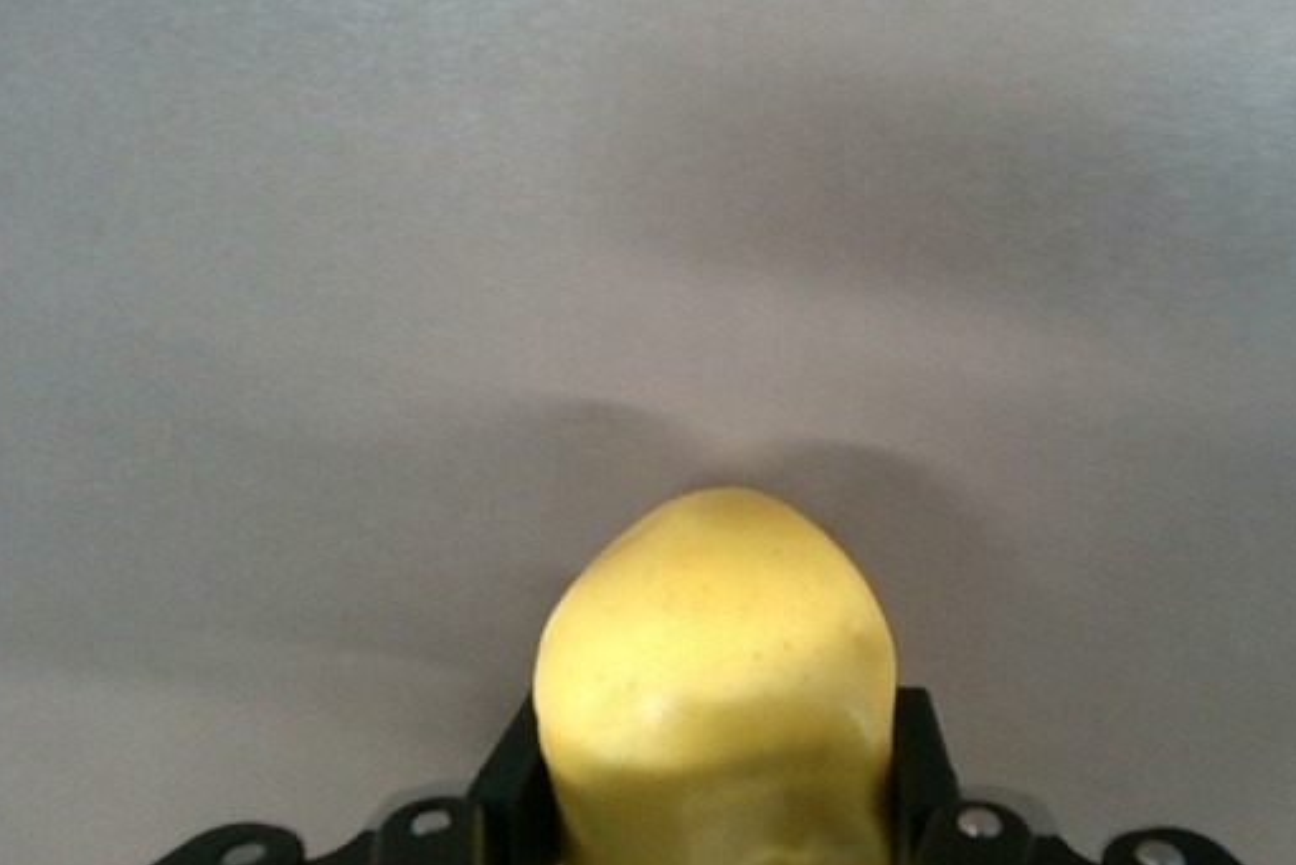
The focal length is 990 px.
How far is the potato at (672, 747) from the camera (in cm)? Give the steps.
True size ≈ 4.7 cm
Edges: (541, 747), (891, 747)
Apparent size = 891 - 541 = 350 px
Depth = focal length · true size / apparent size = 990 · 4.7 / 350 = 13.3 cm
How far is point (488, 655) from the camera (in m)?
0.175
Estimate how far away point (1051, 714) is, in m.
0.179
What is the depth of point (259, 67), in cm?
14.2
